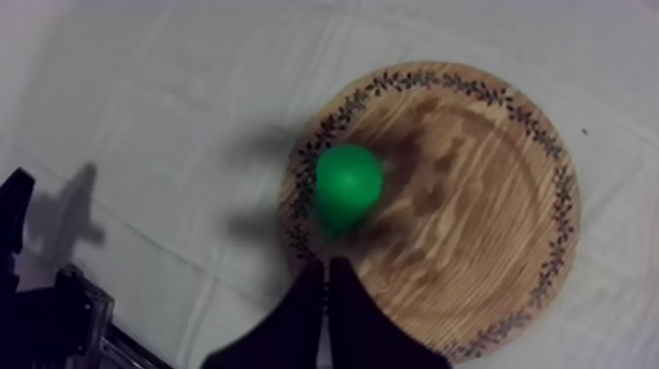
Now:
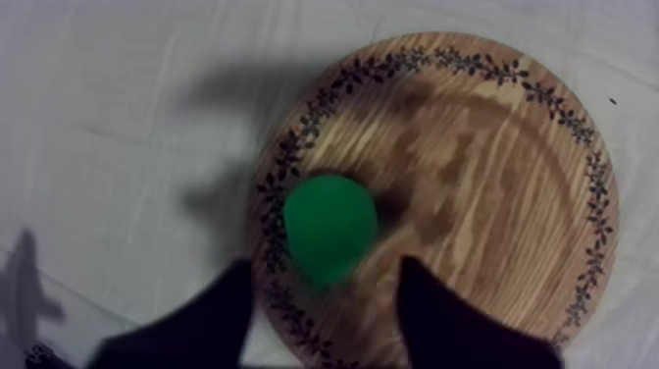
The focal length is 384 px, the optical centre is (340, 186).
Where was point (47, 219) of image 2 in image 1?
[114, 156]
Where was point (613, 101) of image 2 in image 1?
[584, 131]
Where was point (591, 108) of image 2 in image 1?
[563, 133]
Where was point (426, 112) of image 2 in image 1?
[431, 117]
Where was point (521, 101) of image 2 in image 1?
[504, 119]
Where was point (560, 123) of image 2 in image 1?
[534, 139]
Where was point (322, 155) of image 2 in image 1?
[350, 136]
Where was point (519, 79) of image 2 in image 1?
[504, 102]
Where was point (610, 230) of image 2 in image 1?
[571, 230]
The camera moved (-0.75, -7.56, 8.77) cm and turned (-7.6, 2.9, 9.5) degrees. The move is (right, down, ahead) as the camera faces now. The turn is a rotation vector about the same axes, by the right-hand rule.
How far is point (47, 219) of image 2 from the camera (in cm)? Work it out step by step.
Match in image 1: (114, 156)
Lens distortion: too large to triangulate
Estimated depth ≈ 30.5 cm
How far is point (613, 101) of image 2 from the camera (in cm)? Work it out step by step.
Match in image 1: (584, 131)
Lens distortion: too large to triangulate
Estimated depth ≈ 26.9 cm
